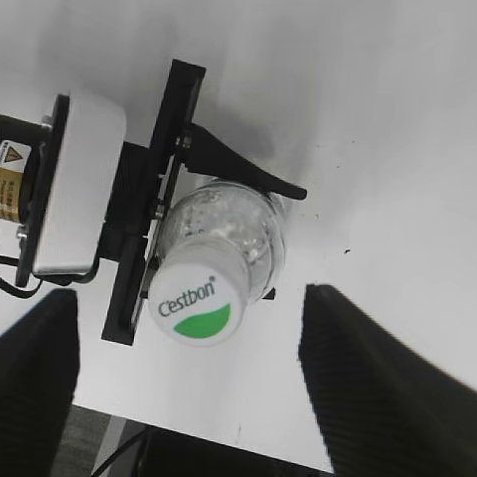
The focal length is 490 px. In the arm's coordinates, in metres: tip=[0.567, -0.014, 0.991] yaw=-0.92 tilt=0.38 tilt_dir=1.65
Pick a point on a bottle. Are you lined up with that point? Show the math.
Bottle: pixel (221, 242)
Where the gripper would land: (221, 282)
Error right in the image ≈ -0.004 m
Error up in the image ≈ 0.008 m
Image right, in the arm's axes = (cos(yaw), sin(yaw)) = (cos(-0.92), sin(-0.92)) = (0.606, -0.796)
Image up, in the arm's axes = (-sin(yaw), cos(yaw)) = (0.796, 0.606)
Move = error right × image right + error up × image up = -0.004 × (0.606, -0.796) + 0.008 × (0.796, 0.606) = (0.004, 0.008) m
Goal = tip + move = (0.567, -0.014) + (0.004, 0.008) = (0.571, -0.006) m
Length of the move = √(0.004² + 0.008²) = 0.009 m
Lined up (within 0.02 m)? 0.009 < 0.02, so yes
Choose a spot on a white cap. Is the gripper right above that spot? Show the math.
White cap: pixel (199, 288)
Where the gripper would land: (221, 282)
Error right in the image ≈ -0.007 m
Error up in the image ≈ -0.002 m
Image right, in the arm's axes = (cos(yaw), sin(yaw)) = (cos(-0.92), sin(-0.92)) = (0.606, -0.796)
Image up, in the arm's axes = (-sin(yaw), cos(yaw)) = (0.796, 0.606)
Move = error right × image right + error up × image up = -0.007 × (0.606, -0.796) + (-0.002) × (0.796, 0.606) = (-0.006, 0.004) m
Goal = tip + move = (0.567, -0.014) + (-0.006, 0.004) = (0.561, -0.010) m
Length of the move = √((-0.006)² + 0.004²) = 0.007 m
Lined up (within 0.02 m)? 0.007 < 0.02, so yes
